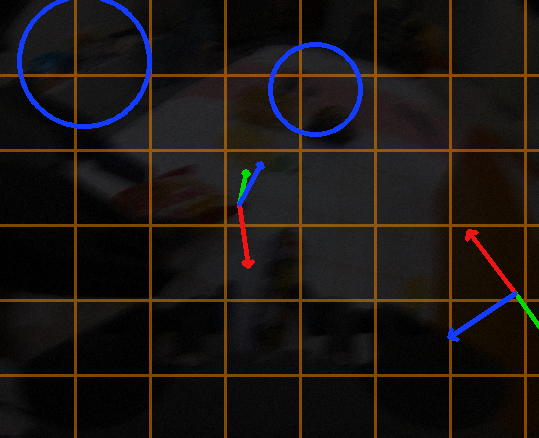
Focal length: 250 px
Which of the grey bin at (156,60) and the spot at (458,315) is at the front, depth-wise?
spot at (458,315)
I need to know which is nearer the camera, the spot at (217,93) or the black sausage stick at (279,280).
black sausage stick at (279,280)
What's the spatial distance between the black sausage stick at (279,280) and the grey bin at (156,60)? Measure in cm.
180.4
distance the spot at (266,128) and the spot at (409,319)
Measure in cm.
30.6
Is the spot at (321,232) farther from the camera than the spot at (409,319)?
yes
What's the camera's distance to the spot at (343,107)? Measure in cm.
41.1
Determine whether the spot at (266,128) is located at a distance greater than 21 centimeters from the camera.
yes
